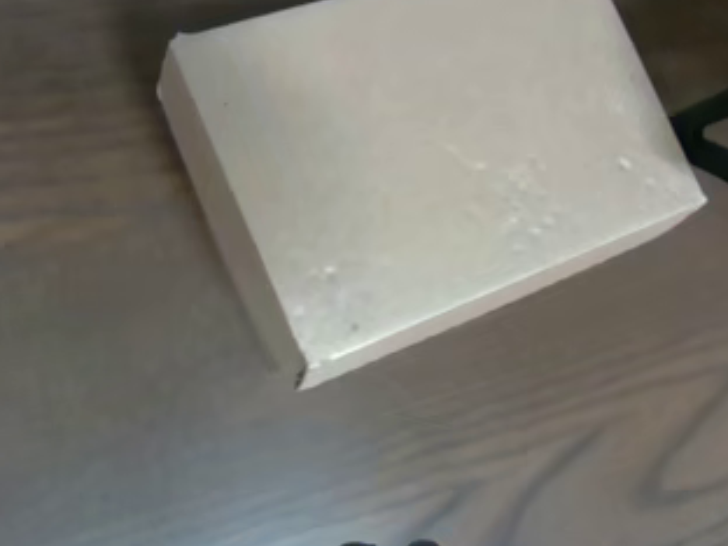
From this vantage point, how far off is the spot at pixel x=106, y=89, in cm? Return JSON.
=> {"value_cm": 38.3}
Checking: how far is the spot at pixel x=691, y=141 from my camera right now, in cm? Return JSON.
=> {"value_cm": 33.6}
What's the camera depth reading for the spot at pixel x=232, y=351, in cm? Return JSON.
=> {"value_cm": 37.4}
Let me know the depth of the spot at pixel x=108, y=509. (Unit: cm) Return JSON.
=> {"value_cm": 34.6}
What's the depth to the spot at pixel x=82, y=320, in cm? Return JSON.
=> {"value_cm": 36.0}
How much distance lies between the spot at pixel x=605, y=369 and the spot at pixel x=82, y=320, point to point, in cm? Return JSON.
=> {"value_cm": 27.9}
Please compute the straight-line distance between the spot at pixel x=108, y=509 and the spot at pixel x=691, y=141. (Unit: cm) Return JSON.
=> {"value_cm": 31.3}
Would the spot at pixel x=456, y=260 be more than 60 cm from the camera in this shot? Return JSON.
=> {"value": false}
